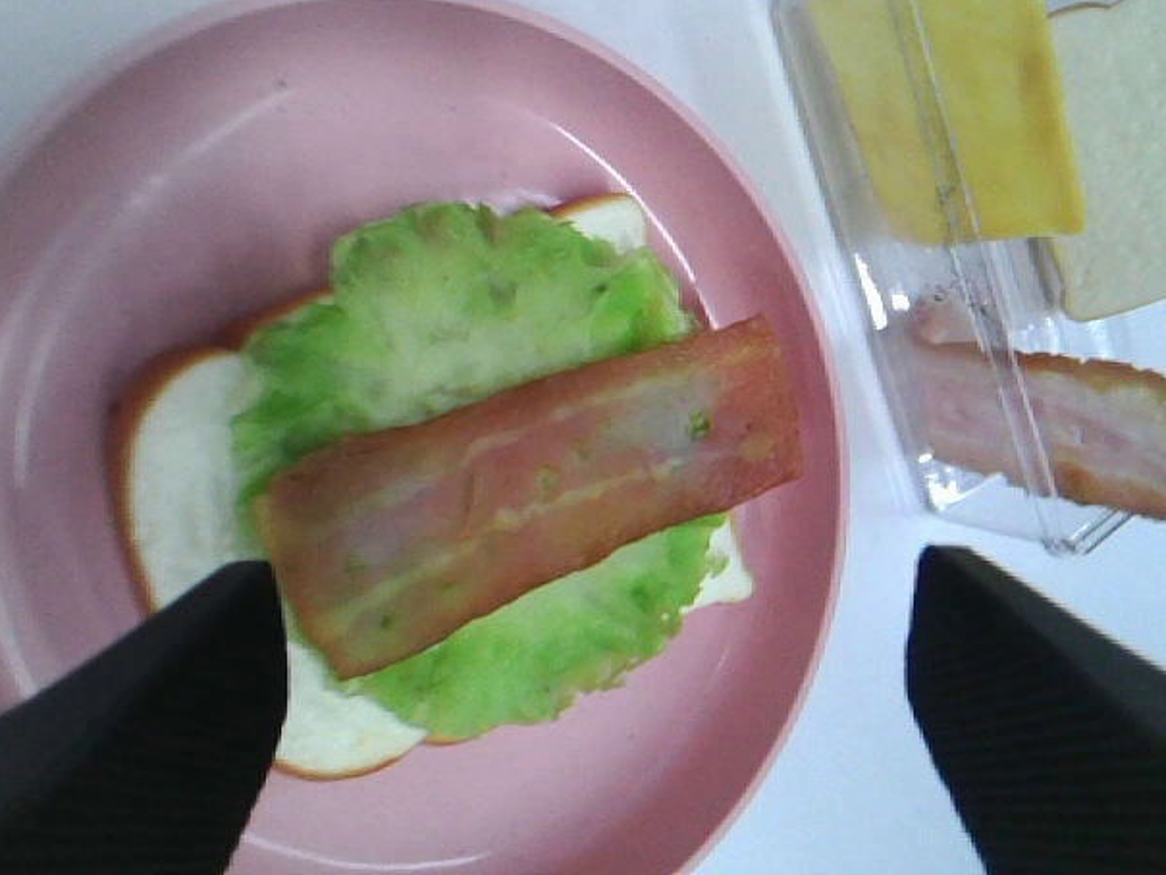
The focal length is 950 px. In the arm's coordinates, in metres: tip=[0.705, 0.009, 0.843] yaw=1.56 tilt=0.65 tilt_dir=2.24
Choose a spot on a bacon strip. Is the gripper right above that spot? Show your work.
Bacon strip: at (399, 532)
Where the gripper would land: (385, 538)
Gap right in the picture: about 0.003 m
Gap up in the picture: about 0.001 m
Picture right, in the arm's axes = (cos(yaw), sin(yaw)) = (cos(1.56), sin(1.56)) = (0.011, 1.000)
Picture up, in the arm's axes = (-sin(yaw), cos(yaw)) = (-1.000, 0.011)
Move = gap right * picture right + gap up * picture up = 0.003 * (0.011, 1.000) + 0.001 * (-1.000, 0.011) = (-0.001, 0.003) m
Target = tip + move = (0.705, 0.009) + (-0.001, 0.003) = (0.704, 0.012) m
Distance to move = sqrt((-0.001)^2 + 0.003^2) = 0.003 m
Lined up (within 0.02 m)? 0.003 < 0.02, so yes
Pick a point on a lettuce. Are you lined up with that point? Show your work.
Lettuce: at (455, 301)
Where the gripper would land: (385, 538)
Gap right in the picture: about 0.017 m
Gap up in the picture: about 0.048 m
Picture right, in the arm's axes = (cos(yaw), sin(yaw)) = (cos(1.56), sin(1.56)) = (0.011, 1.000)
Picture up, in the arm's axes = (-sin(yaw), cos(yaw)) = (-1.000, 0.011)
Move = gap right * picture right + gap up * picture up = 0.017 * (0.011, 1.000) + 0.048 * (-1.000, 0.011) = (-0.048, 0.018) m
Target = tip + move = (0.705, 0.009) + (-0.048, 0.018) = (0.657, 0.027) m
Distance to move = sqrt((-0.048)^2 + 0.018^2) = 0.051 m
Lined up (within 0.02 m)? 0.051 >= 0.02, so no
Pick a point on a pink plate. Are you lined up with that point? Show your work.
Pink plate: at (178, 195)
Where the gripper would land: (385, 538)
Gap right in the picture: about -0.035 m
Gap up in the picture: about 0.068 m
Picture right, in the arm's axes = (cos(yaw), sin(yaw)) = (cos(1.56), sin(1.56)) = (0.011, 1.000)
Picture up, in the arm's axes = (-sin(yaw), cos(yaw)) = (-1.000, 0.011)
Move = gap right * picture right + gap up * picture up = -0.035 * (0.011, 1.000) + 0.068 * (-1.000, 0.011) = (-0.068, -0.034) m
Target = tip + move = (0.705, 0.009) + (-0.068, -0.034) = (0.637, -0.025) m
Distance to move = sqrt((-0.068)^2 + (-0.034)^2) = 0.076 m
Lined up (within 0.02 m)? 0.076 >= 0.02, so no
